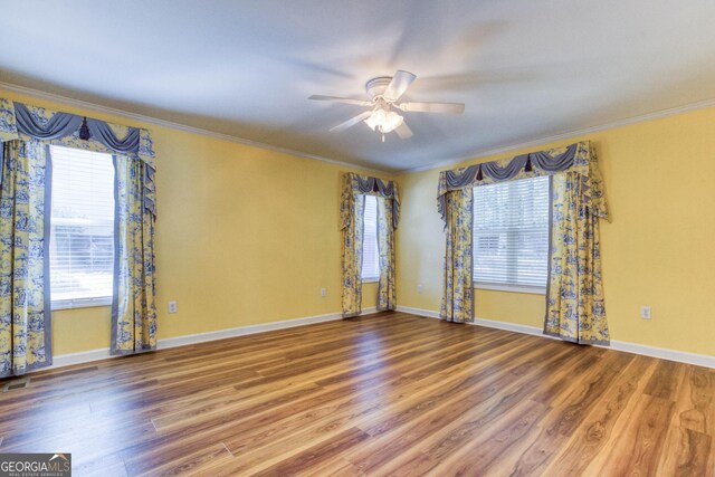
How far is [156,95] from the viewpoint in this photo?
2.90 m

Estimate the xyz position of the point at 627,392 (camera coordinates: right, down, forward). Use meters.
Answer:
(2.04, 1.17, 2.46)

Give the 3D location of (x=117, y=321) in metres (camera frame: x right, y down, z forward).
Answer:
(-2.35, 0.81, 3.19)

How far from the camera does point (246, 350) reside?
3465mm

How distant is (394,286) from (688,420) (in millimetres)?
3923

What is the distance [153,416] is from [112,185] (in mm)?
2315

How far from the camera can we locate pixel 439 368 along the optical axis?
2.97m

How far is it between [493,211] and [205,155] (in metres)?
3.81

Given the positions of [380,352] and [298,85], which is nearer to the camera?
[298,85]

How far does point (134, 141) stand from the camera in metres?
3.25

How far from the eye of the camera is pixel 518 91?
110 inches

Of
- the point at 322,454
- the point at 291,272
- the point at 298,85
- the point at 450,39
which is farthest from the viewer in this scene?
the point at 291,272

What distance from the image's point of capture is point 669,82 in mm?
2627

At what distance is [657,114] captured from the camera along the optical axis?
3238 millimetres

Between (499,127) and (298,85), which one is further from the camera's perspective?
(499,127)

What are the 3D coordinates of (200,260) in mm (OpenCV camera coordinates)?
(-1821, 259, 3771)

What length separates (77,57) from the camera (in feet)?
7.61

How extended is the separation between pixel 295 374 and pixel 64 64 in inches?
117

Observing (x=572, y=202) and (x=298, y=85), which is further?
(x=572, y=202)

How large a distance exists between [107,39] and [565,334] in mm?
4949

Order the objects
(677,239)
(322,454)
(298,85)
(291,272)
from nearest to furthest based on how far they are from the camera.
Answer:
(322,454) → (298,85) → (677,239) → (291,272)

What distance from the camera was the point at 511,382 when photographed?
265cm

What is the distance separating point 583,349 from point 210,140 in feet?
15.8
